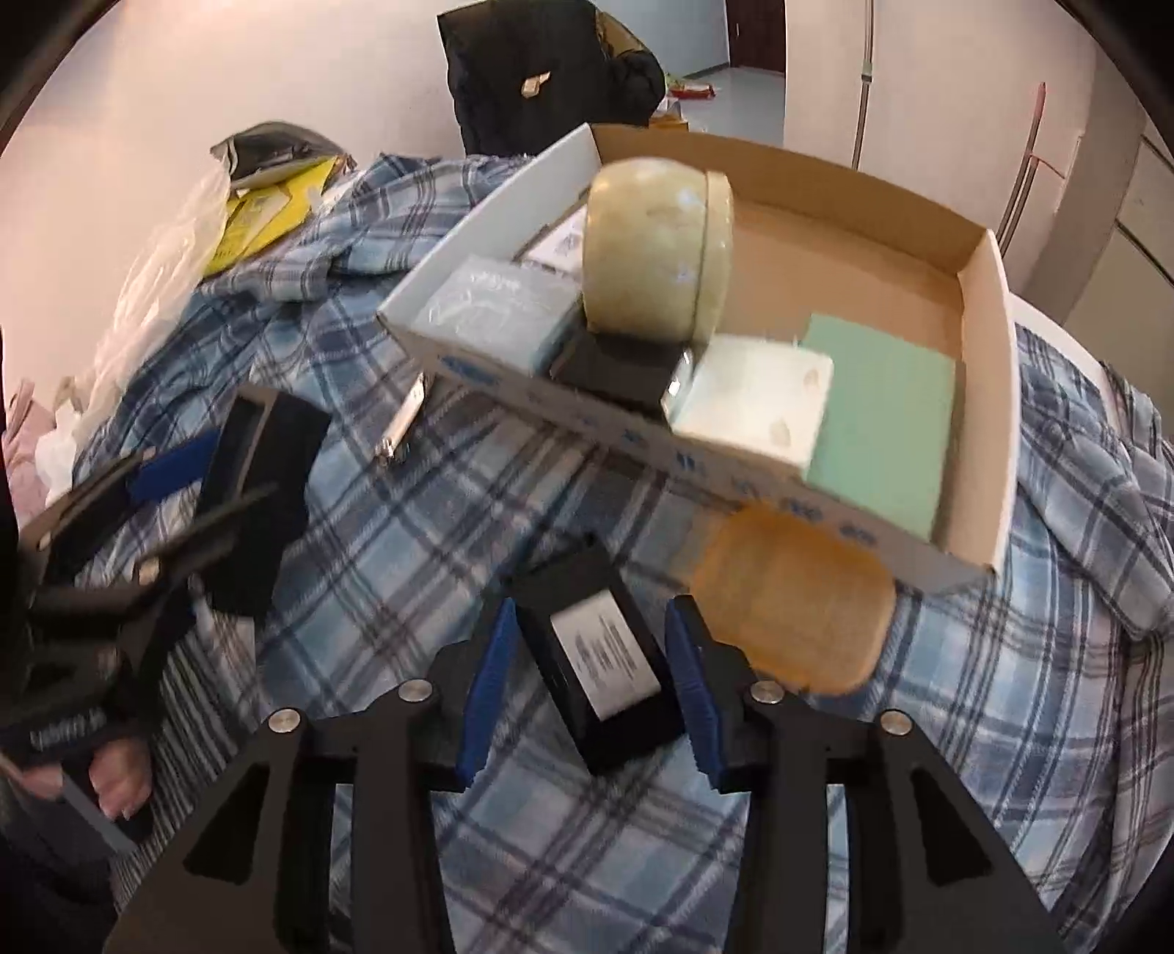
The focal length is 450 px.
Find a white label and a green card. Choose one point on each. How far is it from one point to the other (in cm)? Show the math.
White label: pixel (602, 654), depth ≈ 11.3 cm
Green card: pixel (885, 419), depth ≈ 13.8 cm
Offset in the image plane ≈ 12.7 cm
Depth offset = 13.8 - 11.3 = 2.5 cm
Straight-line distance = √(offset in the image plane² + depth offset²) = √(12.7² + 2.5²) = 12.9 cm
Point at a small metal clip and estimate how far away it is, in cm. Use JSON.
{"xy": [400, 423], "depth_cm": 18.3}
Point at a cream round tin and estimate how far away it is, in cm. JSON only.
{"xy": [657, 254], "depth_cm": 12.3}
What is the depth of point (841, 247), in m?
0.183
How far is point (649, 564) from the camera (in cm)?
14.5
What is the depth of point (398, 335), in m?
0.172
